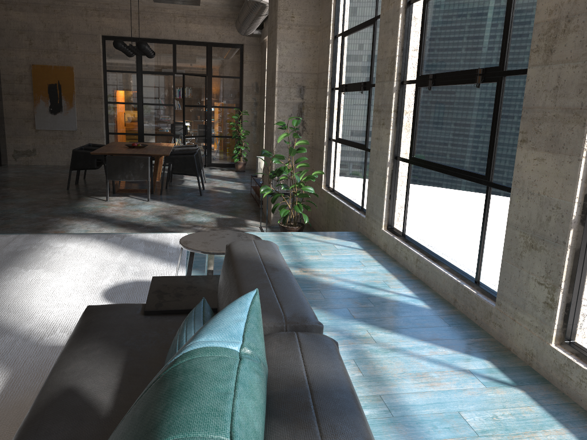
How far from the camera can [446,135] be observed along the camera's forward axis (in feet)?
11.5

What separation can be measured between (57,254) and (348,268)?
7.48 ft

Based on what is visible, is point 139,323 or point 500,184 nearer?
point 139,323

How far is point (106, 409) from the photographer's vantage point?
138 centimetres

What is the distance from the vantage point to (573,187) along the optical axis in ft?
7.31

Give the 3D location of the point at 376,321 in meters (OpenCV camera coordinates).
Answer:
(0.49, 0.59, 2.98)

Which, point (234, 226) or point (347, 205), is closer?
point (347, 205)

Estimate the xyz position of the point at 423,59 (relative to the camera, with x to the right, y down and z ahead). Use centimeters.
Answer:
(99, -122, 385)

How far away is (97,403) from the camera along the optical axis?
4.62 ft

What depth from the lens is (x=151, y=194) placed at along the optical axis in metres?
9.15

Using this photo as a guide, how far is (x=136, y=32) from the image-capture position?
39.8ft

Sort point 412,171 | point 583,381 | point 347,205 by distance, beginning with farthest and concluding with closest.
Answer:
point 347,205 > point 412,171 > point 583,381

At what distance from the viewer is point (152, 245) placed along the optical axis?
14.1 ft

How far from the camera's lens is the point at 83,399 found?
142 centimetres

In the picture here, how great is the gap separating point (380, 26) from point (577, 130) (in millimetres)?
2746

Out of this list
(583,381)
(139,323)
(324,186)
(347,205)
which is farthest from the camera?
(324,186)

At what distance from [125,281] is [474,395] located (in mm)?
2309

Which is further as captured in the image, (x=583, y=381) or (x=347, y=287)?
(x=347, y=287)

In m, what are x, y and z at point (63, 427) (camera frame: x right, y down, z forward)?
(-0.60, 0.54, 1.32)

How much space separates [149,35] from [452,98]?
1052 centimetres

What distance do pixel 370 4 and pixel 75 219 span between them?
4780 millimetres

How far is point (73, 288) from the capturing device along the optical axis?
10.7 feet

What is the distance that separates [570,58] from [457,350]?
150cm
